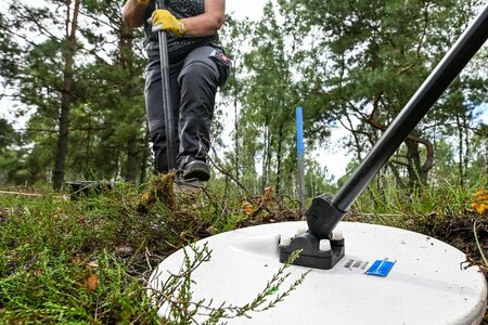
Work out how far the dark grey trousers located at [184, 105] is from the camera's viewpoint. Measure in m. 3.16 m
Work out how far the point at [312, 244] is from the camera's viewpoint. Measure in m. 1.53 m
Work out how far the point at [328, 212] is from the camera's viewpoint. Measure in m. 1.53 m
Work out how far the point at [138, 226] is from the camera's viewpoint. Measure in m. 1.98 m
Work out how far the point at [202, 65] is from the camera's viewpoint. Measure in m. 3.19 m
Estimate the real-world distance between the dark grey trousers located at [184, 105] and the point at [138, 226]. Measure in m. 1.37 m
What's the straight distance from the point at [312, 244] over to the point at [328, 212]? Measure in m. 0.12 m
